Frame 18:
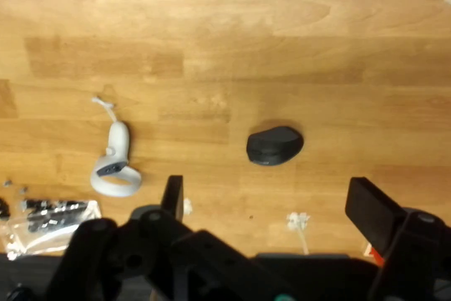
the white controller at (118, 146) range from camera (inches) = 22.8
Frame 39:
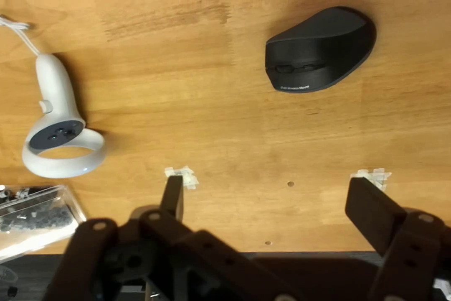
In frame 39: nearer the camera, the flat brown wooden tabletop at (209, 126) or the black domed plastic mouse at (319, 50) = black domed plastic mouse
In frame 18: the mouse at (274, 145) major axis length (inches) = 4.2
